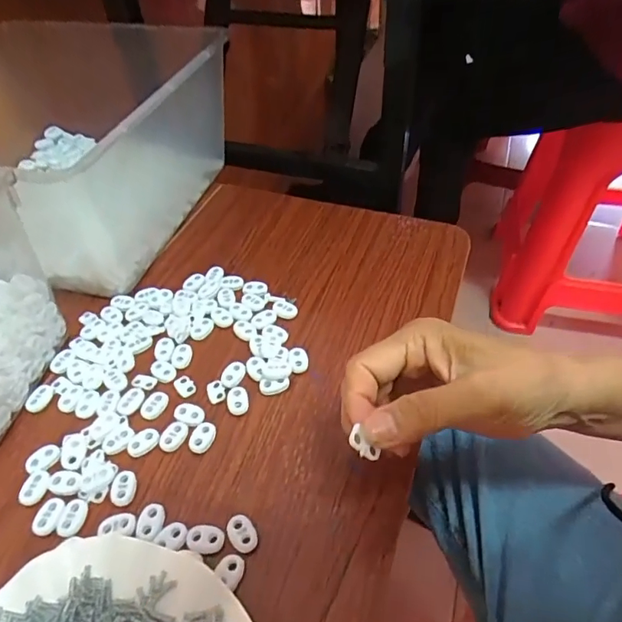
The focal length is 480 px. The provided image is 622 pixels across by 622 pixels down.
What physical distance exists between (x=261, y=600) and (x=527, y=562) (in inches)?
9.00

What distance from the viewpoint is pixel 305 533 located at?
295 mm

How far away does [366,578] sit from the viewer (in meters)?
0.281

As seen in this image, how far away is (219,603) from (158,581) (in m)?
0.038

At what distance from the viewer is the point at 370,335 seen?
404 mm

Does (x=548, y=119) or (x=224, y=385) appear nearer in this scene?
(x=224, y=385)

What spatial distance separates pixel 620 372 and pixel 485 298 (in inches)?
34.08

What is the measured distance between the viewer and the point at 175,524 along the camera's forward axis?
29.7cm

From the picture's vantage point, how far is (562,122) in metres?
1.002

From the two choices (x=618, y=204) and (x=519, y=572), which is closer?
(x=519, y=572)

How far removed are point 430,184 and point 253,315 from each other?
0.888m

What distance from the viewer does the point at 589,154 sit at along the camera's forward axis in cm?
79.6

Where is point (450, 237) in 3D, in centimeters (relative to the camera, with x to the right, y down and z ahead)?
(13.7, -7.2, 47.3)

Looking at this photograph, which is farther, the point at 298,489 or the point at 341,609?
the point at 298,489

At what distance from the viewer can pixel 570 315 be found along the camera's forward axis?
1049 mm

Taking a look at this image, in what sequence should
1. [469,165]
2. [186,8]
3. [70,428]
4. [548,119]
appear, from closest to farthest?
[70,428], [186,8], [548,119], [469,165]

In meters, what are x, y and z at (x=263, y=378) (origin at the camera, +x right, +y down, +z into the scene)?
(-0.036, 0.051, 0.364)

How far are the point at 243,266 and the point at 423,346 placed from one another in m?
0.248

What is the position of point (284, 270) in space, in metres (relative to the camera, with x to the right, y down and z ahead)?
(-0.025, -0.039, 0.458)

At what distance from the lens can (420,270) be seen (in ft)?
1.480

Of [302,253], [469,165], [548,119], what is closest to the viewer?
[302,253]

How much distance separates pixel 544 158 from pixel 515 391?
1117 mm

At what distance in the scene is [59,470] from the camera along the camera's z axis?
32.5cm
